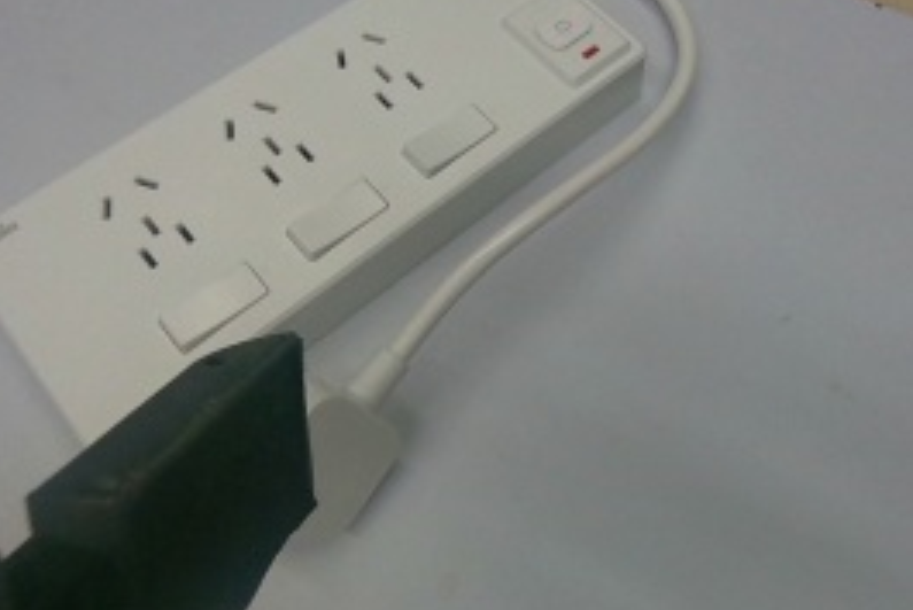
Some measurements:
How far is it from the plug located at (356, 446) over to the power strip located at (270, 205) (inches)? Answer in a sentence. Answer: The segment joining the plug located at (356, 446) and the power strip located at (270, 205) has a length of 3.2 in.
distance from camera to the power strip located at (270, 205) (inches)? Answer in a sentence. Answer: In this image, the depth of the power strip located at (270, 205) is roughly 9.1 in.
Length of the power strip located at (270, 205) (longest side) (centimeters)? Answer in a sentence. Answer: At full length, the power strip located at (270, 205) measures close to 20.9 cm.
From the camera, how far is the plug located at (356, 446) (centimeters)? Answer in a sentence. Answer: The distance from the camera to the plug located at (356, 446) is 20.3 cm.
